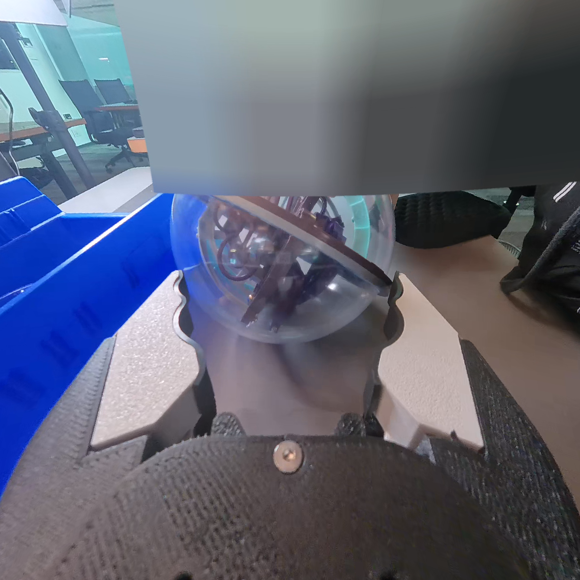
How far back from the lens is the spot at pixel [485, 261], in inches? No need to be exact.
11 inches.

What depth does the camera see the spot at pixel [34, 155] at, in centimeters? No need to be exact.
146 centimeters.

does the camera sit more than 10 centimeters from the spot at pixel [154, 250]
Yes.

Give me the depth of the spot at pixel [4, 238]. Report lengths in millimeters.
266 millimeters.

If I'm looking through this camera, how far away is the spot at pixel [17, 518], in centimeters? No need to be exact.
4 centimeters.

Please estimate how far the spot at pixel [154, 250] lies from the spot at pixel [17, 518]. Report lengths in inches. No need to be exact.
8 inches.

